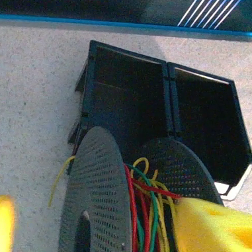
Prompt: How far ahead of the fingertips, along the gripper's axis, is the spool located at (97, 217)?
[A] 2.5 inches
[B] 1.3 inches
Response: A

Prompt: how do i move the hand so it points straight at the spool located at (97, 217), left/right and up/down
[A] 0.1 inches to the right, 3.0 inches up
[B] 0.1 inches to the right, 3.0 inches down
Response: B

